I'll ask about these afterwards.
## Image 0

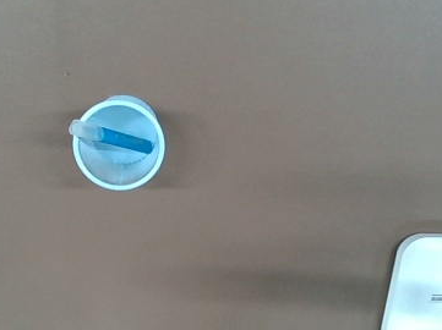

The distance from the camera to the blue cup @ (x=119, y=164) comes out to 543 millimetres.
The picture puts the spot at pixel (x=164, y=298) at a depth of 611 millimetres.
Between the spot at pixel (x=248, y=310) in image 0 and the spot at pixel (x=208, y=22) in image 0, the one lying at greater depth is the spot at pixel (x=248, y=310) in image 0.
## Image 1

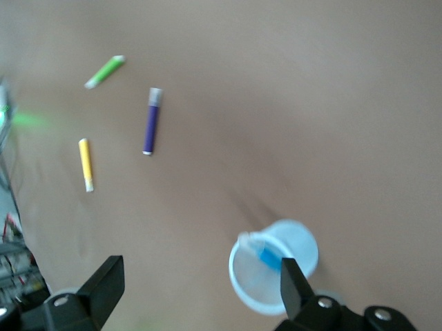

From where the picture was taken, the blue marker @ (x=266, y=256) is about 326 millimetres away.
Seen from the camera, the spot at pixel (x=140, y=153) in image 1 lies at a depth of 560 millimetres.
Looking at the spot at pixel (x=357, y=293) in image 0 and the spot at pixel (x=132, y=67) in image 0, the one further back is the spot at pixel (x=357, y=293) in image 0.
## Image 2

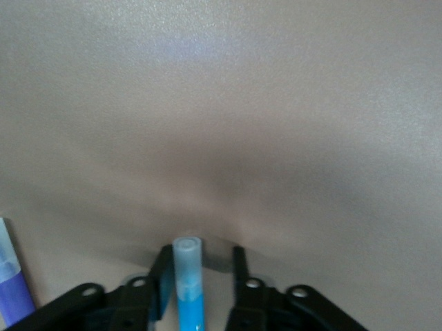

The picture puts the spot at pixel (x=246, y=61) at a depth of 129 millimetres.
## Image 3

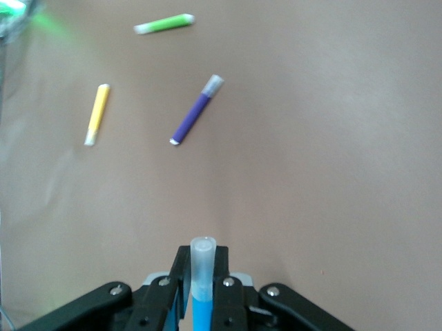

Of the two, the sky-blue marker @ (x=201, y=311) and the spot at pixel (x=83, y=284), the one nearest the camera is the sky-blue marker @ (x=201, y=311).
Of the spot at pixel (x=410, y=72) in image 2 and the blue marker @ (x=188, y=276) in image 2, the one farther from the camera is the blue marker @ (x=188, y=276) in image 2.
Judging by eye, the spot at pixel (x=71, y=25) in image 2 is 126 millimetres from the camera.
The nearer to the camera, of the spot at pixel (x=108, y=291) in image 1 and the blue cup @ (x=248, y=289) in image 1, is the spot at pixel (x=108, y=291) in image 1.
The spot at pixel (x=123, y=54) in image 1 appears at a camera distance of 585 millimetres.
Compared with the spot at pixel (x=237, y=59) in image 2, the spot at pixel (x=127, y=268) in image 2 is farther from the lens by 35 millimetres.
